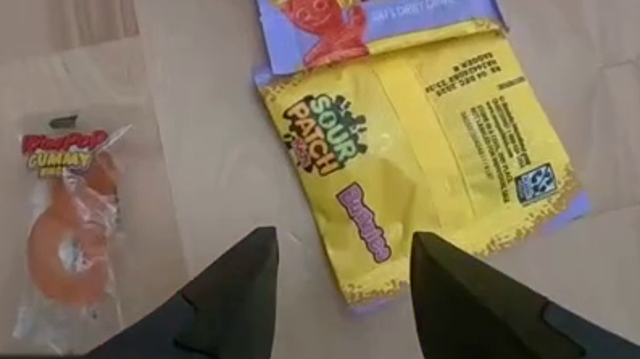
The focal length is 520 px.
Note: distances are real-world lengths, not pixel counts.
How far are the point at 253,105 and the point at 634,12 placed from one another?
0.426 feet

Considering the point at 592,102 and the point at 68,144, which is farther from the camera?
the point at 592,102

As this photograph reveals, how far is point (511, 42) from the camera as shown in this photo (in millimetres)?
169

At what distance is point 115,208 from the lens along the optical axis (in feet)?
0.494

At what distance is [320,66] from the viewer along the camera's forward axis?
15.5 centimetres

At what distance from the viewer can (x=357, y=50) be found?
0.155m

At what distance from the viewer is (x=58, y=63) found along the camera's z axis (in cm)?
15.8

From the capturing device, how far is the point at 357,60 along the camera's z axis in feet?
0.510

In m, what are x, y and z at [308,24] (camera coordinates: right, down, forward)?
(-0.004, -0.047, 0.157)

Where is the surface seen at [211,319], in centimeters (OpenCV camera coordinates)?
(-1.4, 1.8, 6.6)

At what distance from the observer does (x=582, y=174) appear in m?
0.166

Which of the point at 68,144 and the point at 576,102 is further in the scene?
the point at 576,102

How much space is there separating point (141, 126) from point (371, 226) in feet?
0.249

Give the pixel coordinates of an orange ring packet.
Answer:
[68, 239]

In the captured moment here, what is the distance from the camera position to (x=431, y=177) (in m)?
0.154

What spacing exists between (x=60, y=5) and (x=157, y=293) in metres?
0.096

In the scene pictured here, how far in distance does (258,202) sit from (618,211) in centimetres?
11.1
